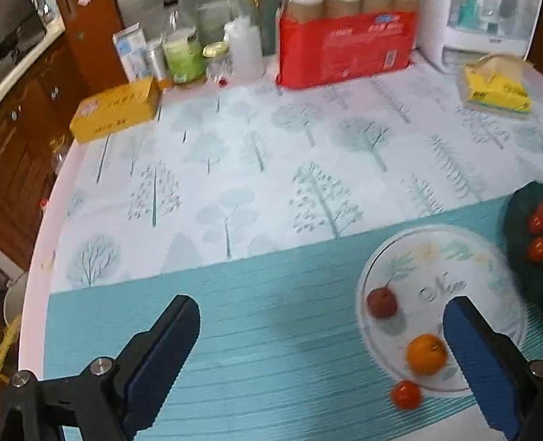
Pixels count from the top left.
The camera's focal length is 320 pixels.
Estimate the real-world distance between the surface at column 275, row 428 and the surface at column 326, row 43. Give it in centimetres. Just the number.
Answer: 53.8
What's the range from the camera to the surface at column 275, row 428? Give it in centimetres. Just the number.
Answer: 25.3
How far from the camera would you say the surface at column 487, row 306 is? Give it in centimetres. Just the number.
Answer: 28.5
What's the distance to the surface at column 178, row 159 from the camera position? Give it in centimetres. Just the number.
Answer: 48.3
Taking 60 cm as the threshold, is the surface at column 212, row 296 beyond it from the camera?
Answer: No.
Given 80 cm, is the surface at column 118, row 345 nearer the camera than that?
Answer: Yes.
